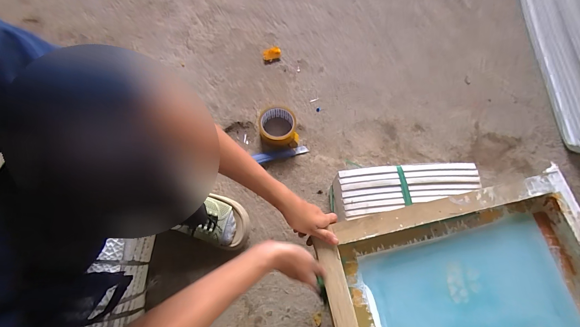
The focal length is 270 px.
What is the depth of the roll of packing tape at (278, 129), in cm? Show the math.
Opposite edges: (278, 106), (278, 148)
Real span ≈ 10.6 cm
Span in the image = 148 - 106 = 42 px
Distance = focal length · real span / span in the image = 270 · 10.6 / 42 = 68.1 cm
